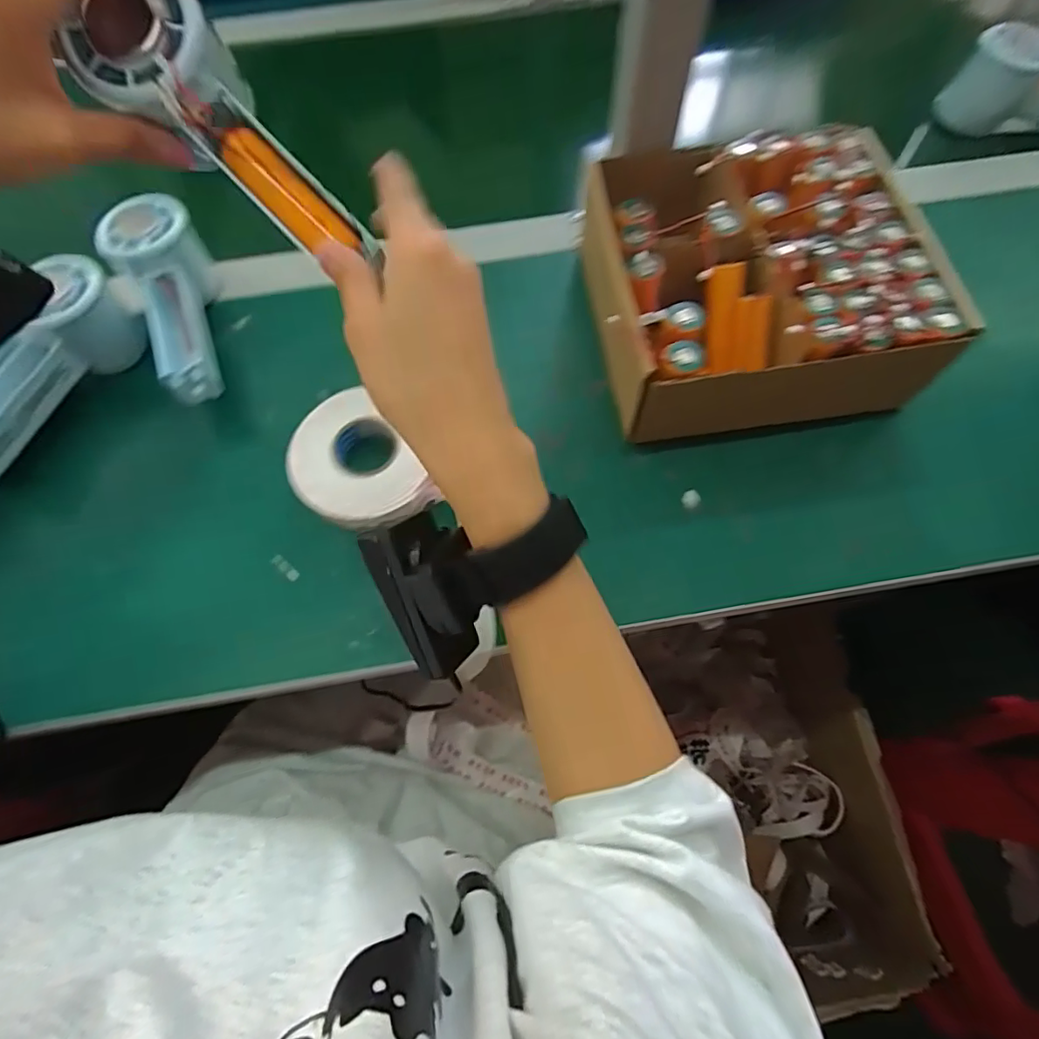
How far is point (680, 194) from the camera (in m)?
0.335
